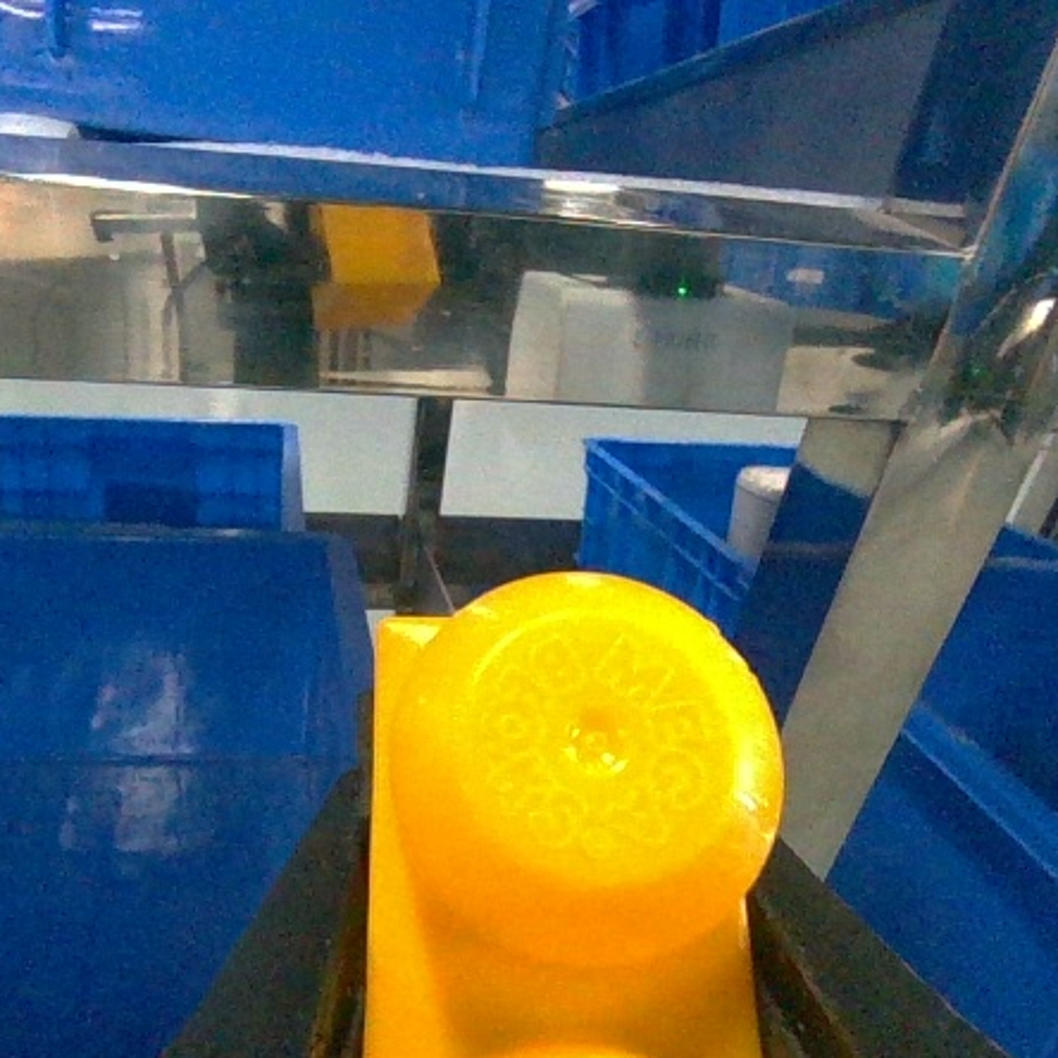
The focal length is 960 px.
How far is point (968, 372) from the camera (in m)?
0.207
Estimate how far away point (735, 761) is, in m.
0.068
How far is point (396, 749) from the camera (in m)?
0.074
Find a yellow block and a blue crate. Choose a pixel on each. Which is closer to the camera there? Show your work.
Yellow block: pixel (570, 808), depth ≈ 6.6 cm
Blue crate: pixel (13, 787), depth ≈ 62.6 cm
Depths: 6.6 < 62.6
Closer: yellow block
